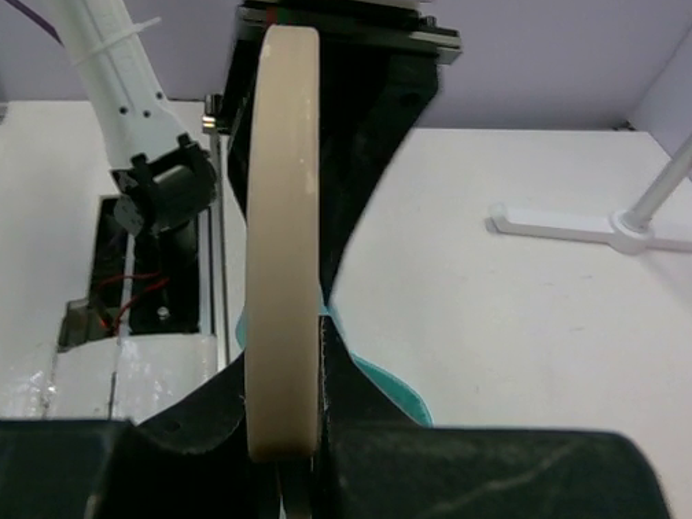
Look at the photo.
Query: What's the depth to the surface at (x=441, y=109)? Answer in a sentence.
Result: The depth is 87.4cm.
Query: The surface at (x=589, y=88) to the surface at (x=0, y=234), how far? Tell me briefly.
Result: 88.1cm or so.
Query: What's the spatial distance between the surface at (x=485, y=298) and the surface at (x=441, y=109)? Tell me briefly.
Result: Best guess: 38.3cm.
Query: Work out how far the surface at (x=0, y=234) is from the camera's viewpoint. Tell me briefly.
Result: Roughly 57.9cm.
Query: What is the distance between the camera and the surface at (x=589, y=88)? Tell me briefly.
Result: 89.4cm or so.
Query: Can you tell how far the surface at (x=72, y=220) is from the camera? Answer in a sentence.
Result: The camera is 60.6cm from the surface at (x=72, y=220).
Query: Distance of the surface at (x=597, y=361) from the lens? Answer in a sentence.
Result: The camera is 58.4cm from the surface at (x=597, y=361).
